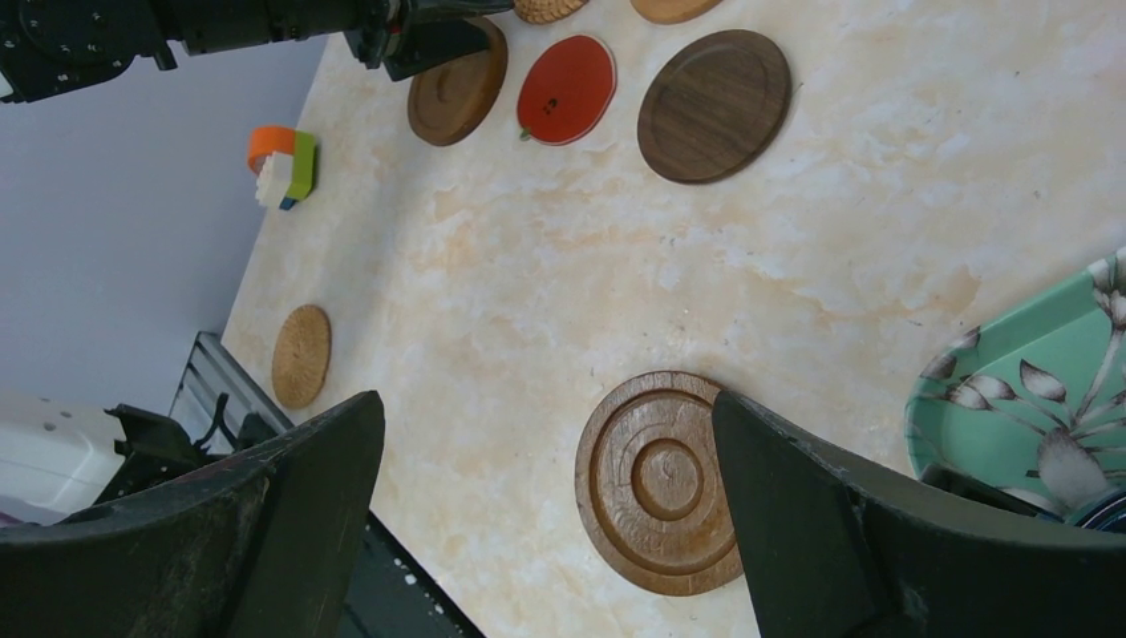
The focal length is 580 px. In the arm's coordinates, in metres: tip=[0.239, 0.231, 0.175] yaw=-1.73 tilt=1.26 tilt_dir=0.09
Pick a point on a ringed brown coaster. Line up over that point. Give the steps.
Ringed brown coaster: at (655, 512)
Where the gripper would land: (762, 449)
Error right in the image ≈ -0.057 m
Error up in the image ≈ -0.029 m
Image right, in the arm's axes = (cos(yaw), sin(yaw)) = (cos(-1.73), sin(-1.73)) = (-0.159, -0.987)
Image up, in the arm's axes = (-sin(yaw), cos(yaw)) = (0.987, -0.159)
Move = error right · image right + error up · image up = -0.057 · (-0.159, -0.987) + (-0.029) · (0.987, -0.159) = (-0.020, 0.061) m
New position = tip + move = (0.239, 0.231) + (-0.020, 0.061) = (0.219, 0.292) m
Distance to move = √((-0.020)² + 0.061²) = 0.064 m
Lined up before the move (within 0.02 m)? 0.064 ≥ 0.02, so no
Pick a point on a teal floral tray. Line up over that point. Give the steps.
Teal floral tray: at (1019, 395)
Where the gripper would land: (762, 449)
Error right in the image ≈ 0.101 m
Error up in the image ≈ 0.013 m
Image right, in the arm's axes = (cos(yaw), sin(yaw)) = (cos(-1.73), sin(-1.73)) = (-0.159, -0.987)
Image up, in the arm's axes = (-sin(yaw), cos(yaw)) = (0.987, -0.159)
Move = error right · image right + error up · image up = 0.101 · (-0.159, -0.987) + 0.013 · (0.987, -0.159) = (-0.003, -0.102) m
New position = tip + move = (0.239, 0.231) + (-0.003, -0.102) = (0.236, 0.129) m
Distance to move = √((-0.003)² + (-0.102)²) = 0.102 m
Lined up before the move (within 0.02 m)? 0.102 ≥ 0.02, so no
